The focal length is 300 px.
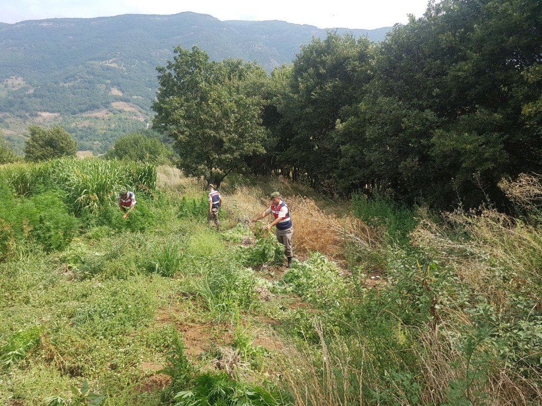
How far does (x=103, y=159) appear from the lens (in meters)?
12.0

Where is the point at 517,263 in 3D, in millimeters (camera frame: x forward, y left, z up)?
(3305, -2680, -656)

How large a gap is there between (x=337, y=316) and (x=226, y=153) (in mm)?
12589

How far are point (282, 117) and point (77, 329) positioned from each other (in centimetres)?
1637

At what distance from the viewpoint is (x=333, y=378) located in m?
2.25

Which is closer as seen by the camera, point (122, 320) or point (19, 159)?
point (122, 320)

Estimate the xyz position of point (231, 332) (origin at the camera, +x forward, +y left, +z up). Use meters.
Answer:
(3.91, 0.50, -1.67)

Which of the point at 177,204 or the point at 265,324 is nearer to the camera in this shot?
the point at 265,324

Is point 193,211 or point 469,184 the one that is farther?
point 193,211

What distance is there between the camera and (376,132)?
32.6ft

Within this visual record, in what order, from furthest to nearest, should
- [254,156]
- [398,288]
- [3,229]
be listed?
[254,156], [3,229], [398,288]

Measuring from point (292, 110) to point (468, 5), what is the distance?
8.09 m

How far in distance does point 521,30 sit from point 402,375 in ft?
28.6

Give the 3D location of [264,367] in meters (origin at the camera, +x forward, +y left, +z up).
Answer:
(3.44, 0.07, -1.87)

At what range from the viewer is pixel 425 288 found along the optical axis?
331 centimetres

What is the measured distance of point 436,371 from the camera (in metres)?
2.28

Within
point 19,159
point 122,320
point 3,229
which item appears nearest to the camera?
point 122,320

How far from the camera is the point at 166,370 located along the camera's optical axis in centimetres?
308

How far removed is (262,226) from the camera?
7824 millimetres

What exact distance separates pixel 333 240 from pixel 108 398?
19.4ft

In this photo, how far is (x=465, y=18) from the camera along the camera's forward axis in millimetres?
8695

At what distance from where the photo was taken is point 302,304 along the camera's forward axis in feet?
16.1

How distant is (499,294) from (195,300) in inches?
160
